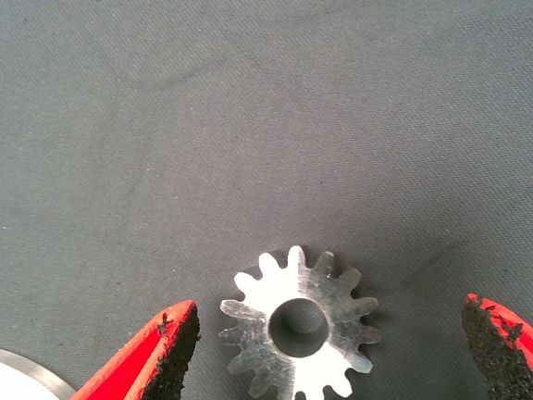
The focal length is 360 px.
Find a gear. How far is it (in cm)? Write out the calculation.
Position in the image: (292, 374)
Opposite edges: (299, 247), (299, 391)
Size in pixels = 391 - 247 = 144 px
Real size: about 3.9 cm
Distance from the camera = focal length * real size / size in pixels = 360 * 3.9 / 144 = 9.8 cm
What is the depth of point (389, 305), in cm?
11.2
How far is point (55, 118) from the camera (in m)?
0.12
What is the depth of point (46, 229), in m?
0.12
